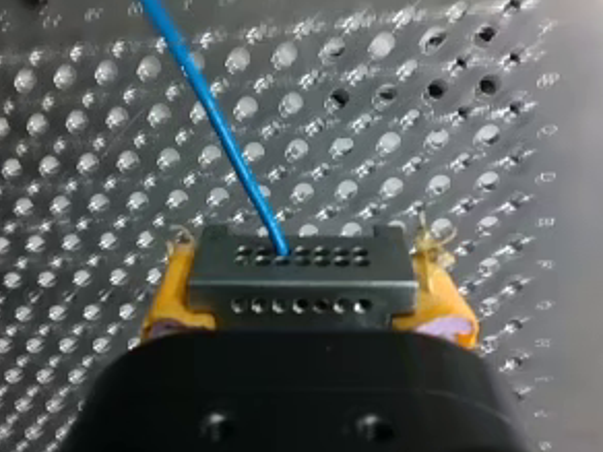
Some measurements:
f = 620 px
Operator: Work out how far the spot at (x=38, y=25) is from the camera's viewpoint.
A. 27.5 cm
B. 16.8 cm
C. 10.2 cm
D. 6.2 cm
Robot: A. 27.5 cm
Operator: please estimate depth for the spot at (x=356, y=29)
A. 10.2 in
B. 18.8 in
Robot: A. 10.2 in
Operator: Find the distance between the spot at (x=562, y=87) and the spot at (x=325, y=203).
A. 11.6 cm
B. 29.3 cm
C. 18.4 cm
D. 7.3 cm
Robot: A. 11.6 cm
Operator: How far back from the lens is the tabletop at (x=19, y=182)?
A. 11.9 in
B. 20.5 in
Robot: A. 11.9 in
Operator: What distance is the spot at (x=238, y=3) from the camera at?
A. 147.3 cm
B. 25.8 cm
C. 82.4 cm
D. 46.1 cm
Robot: B. 25.8 cm
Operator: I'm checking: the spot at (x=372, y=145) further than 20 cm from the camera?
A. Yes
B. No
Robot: A. Yes
